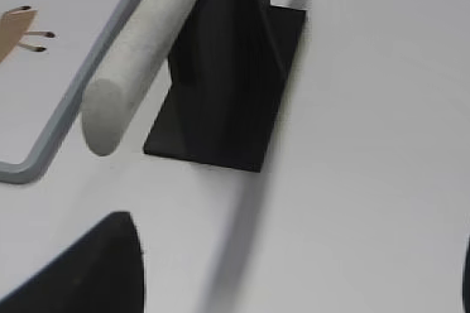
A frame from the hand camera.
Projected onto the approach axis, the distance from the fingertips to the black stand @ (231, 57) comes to 28 cm.
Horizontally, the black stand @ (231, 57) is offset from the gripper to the left.
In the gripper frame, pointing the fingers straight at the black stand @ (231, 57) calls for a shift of 4 cm to the left and 5 cm down.
